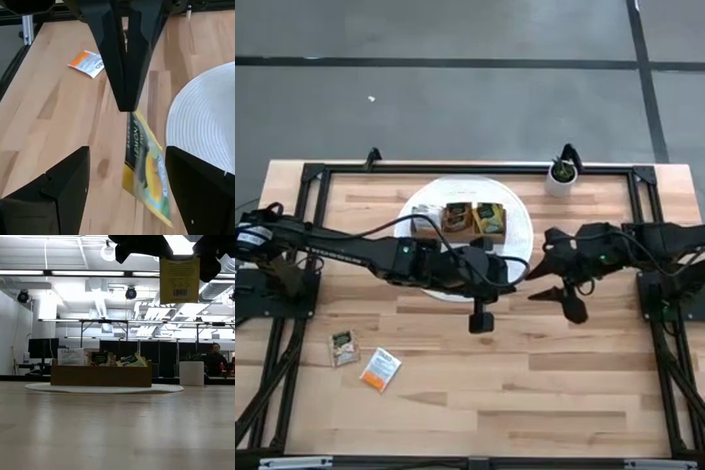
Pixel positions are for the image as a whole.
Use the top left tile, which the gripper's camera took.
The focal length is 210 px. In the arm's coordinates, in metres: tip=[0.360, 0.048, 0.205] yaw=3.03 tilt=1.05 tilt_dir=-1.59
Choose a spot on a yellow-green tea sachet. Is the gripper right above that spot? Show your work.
Yellow-green tea sachet: at (146, 166)
Going straight down, the gripper lands at: (132, 160)
Gap right in the picture ≈ 0.007 m
Gap up in the picture ≈ 0.004 m
Picture right, in the arm's axes = (cos(yaw), sin(yaw)) = (cos(3.03), sin(3.03)) = (-0.994, 0.111)
Picture up, in the arm's axes = (-sin(yaw), cos(yaw)) = (-0.111, -0.994)
Move = gap right * picture right + gap up * picture up = 0.007 * (-0.994, 0.111) + 0.004 * (-0.111, -0.994) = (-0.007, -0.003) m
Goal = tip + move = (0.360, 0.048) + (-0.007, -0.003) = (0.353, 0.045) m
Distance to move = sqrt((-0.007)^2 + (-0.003)^2) = 0.008 m
Lined up (within 0.02 m)? 0.008 < 0.02, so yes
